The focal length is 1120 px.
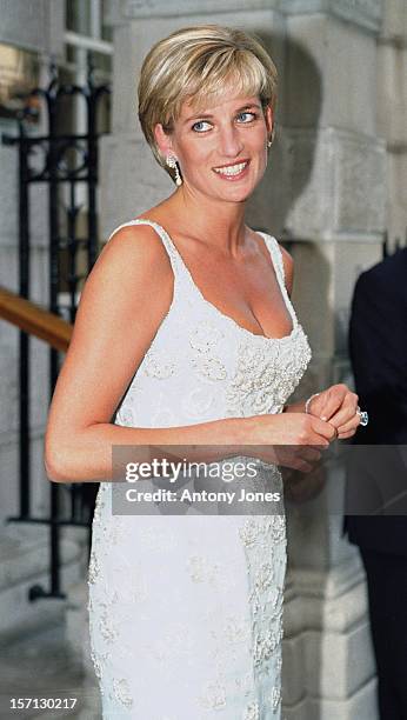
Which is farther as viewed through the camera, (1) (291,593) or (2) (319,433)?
(1) (291,593)

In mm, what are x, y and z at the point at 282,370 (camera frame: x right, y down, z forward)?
(167, 21, 2367)

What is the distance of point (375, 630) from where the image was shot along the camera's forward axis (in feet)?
11.8

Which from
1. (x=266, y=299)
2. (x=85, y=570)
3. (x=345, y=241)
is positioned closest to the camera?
(x=266, y=299)

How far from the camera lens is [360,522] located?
137 inches

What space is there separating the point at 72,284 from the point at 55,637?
1584 millimetres

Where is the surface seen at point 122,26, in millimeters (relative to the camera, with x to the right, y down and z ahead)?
(-298, -1235, 4156)

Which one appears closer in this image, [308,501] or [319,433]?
[319,433]

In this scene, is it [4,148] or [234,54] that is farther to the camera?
[4,148]

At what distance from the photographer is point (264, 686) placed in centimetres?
244

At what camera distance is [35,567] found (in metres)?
5.35

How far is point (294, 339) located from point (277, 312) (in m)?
0.09

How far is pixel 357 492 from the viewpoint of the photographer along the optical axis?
3561 millimetres

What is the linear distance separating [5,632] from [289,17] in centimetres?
294

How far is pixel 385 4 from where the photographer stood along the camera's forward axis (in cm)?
433

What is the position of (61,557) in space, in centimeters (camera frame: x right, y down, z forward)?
(-70, 97, 550)

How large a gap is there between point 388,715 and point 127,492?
5.95 ft

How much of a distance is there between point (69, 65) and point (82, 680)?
3.54m

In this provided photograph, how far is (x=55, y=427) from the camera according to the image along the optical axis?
2.05 m

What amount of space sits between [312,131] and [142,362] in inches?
75.6

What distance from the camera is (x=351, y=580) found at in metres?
4.10

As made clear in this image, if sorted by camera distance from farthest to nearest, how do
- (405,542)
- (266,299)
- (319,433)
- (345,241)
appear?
(345,241) > (405,542) > (266,299) > (319,433)

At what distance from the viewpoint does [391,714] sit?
3.66 metres
